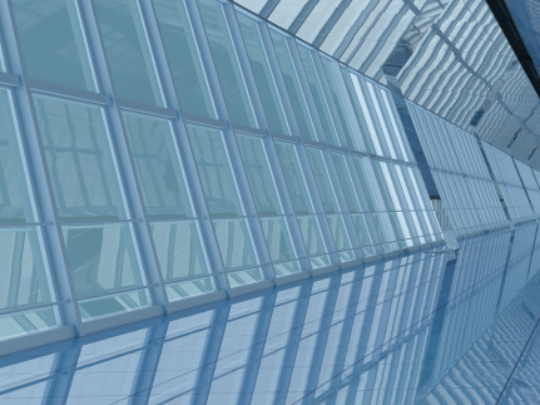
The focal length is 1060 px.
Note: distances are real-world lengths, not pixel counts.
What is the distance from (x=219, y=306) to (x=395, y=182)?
1387 cm

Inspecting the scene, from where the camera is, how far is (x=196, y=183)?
46.3 ft

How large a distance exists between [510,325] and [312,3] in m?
9.12

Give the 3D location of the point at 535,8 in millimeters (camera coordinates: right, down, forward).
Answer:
(3857, -2691, 15252)

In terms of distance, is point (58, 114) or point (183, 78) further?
point (58, 114)

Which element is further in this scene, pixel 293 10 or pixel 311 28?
pixel 311 28

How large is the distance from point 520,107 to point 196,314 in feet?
72.2

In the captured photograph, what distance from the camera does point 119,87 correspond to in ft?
115

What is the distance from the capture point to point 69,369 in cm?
783

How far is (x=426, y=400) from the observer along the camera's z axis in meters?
5.64

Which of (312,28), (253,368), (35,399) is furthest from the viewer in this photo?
(312,28)

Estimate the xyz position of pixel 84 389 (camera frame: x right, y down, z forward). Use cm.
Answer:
(-104, 99, 682)

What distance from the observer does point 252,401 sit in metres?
5.96

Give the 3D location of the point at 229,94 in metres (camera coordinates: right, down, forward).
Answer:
(-1.27, -3.24, 33.63)

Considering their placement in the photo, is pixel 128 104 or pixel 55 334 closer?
pixel 55 334

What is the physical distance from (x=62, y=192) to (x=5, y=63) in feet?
83.5

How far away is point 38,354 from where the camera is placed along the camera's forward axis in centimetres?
889

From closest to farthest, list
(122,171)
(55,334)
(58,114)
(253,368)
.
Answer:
(253,368) < (55,334) < (122,171) < (58,114)

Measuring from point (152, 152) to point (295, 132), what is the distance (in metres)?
13.6

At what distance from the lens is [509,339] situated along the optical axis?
26.0ft

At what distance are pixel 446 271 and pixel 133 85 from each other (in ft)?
63.8

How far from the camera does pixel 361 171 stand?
129ft

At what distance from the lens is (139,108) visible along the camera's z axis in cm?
1303
